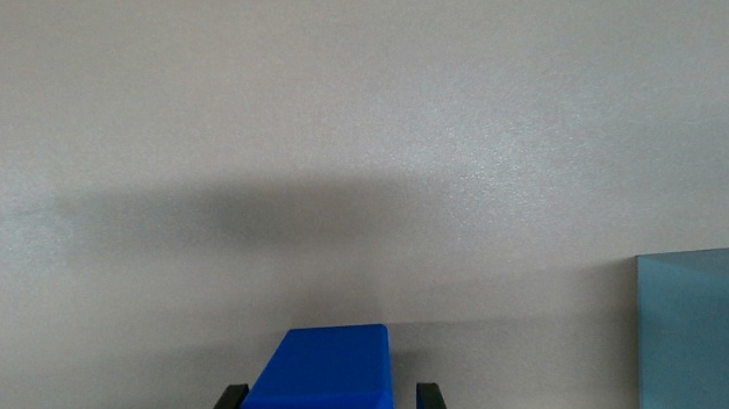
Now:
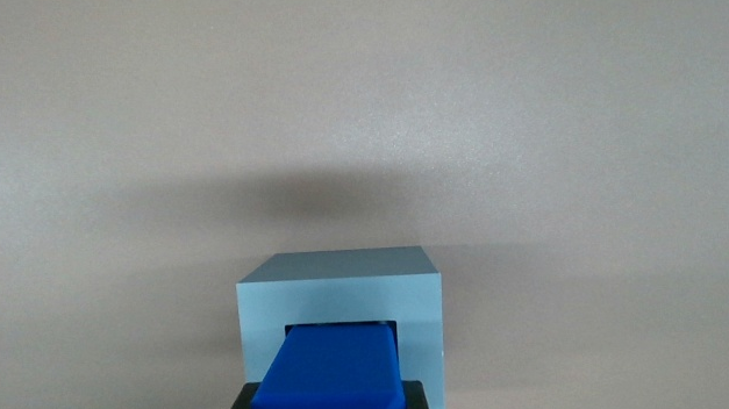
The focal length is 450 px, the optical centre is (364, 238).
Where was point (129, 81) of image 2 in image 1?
[436, 15]
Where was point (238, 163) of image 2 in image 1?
[590, 128]
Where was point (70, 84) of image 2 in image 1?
[349, 21]
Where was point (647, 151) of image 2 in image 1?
out of view
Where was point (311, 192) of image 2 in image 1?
[692, 167]
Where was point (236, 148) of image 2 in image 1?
[588, 107]
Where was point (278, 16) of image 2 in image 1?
out of view
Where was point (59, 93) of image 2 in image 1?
[333, 35]
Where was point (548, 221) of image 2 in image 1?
out of view
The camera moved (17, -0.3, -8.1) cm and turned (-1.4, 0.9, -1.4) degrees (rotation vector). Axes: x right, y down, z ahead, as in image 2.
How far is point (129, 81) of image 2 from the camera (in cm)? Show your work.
In image 1: (436, 15)
Lens distortion: small
Corrected for the turn = (436, 15) rotated by (1.4, -0.9, 1.4) degrees = (435, 3)
Parallax in x = 435 - 129 = 306 px
Pixels from centre = 435 - 364 = 71 px
Depth = (focal length * move right - pixels from centre * move ahead) / parallax = (450 * 17 - 71 * (-8.1)) / 306 = (7650 - (-575.1)) / 306 = 8225.1 / 306 = 26.9 cm
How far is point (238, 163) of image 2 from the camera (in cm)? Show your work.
In image 1: (590, 128)
Lens distortion: small
Corrected for the turn = (590, 128) rotated by (1.4, -0.9, 1.4) degrees = (585, 123)
Parallax in x = 585 - 238 = 347 px
Pixels from centre = 585 - 364 = 221 px
Depth = (focal length * move right - pixels from centre * move ahead) / parallax = (450 * 17 - 221 * (-8.1)) / 347 = (7650 - (-1790.1)) / 347 = 9440.1 / 347 = 27.2 cm
